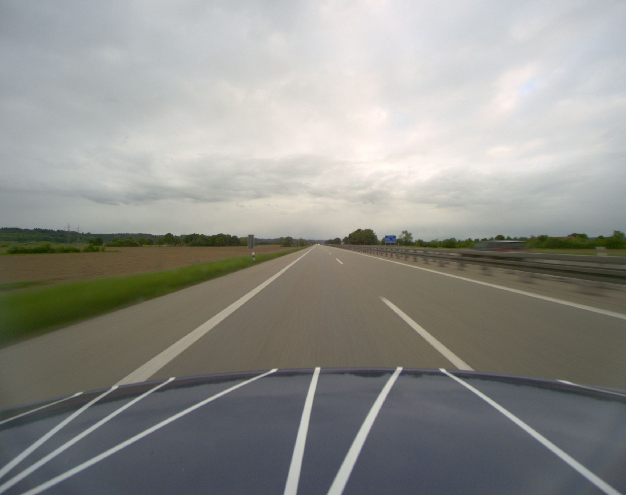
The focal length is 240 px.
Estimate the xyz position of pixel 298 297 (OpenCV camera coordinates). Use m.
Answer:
(-0.43, 1.57, 7.64)

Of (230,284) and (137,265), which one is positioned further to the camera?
(137,265)

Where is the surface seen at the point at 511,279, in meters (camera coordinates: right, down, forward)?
(8.30, 1.34, 9.97)

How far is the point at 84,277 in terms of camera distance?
21.9 meters

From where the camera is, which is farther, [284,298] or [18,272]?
[18,272]

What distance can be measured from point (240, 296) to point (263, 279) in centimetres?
379

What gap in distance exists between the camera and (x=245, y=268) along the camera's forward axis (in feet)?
57.4

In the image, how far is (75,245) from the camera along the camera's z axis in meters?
79.7

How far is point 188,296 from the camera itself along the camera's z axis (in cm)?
853

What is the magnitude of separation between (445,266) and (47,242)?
106 meters

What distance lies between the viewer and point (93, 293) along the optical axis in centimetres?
717

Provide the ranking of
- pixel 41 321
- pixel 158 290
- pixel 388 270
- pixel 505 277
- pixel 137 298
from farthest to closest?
pixel 388 270
pixel 505 277
pixel 158 290
pixel 137 298
pixel 41 321

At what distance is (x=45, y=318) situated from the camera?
17.1 feet

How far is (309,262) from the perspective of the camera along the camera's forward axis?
72.7 ft

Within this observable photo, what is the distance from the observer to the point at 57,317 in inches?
212

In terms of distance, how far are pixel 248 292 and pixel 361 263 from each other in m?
11.0

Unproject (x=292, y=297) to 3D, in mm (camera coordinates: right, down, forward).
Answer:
(-640, 1583, 7673)

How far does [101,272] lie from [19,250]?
245 feet

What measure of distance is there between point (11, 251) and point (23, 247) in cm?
219

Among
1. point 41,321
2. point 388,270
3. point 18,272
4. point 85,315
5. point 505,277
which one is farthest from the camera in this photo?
point 18,272

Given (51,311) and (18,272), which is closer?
(51,311)

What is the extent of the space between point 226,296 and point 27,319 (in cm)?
434

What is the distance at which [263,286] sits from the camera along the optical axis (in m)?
9.83
